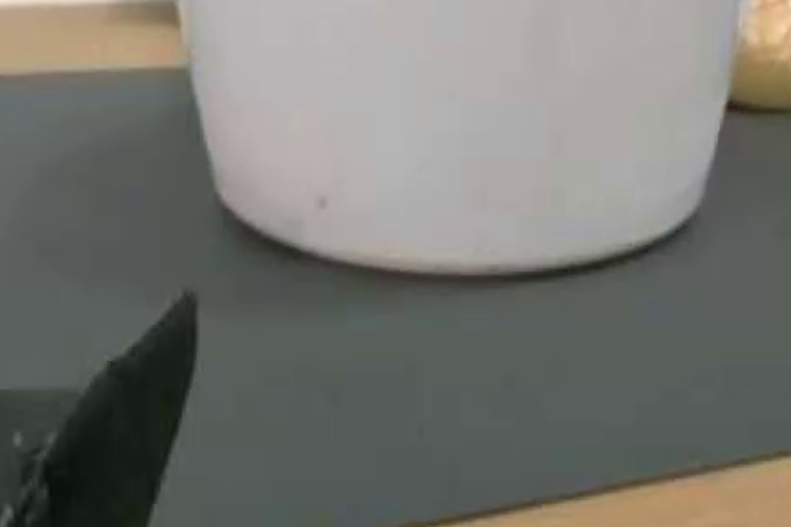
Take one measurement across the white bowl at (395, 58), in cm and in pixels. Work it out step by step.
Actual span ≈ 17.8 cm
Edges: (190, 55), (729, 65)
Span in pixels = √((729 - 190)² + (65 - 55)²) = 539 px
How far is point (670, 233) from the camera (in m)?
0.326
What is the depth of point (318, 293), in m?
0.280
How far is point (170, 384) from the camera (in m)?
0.120
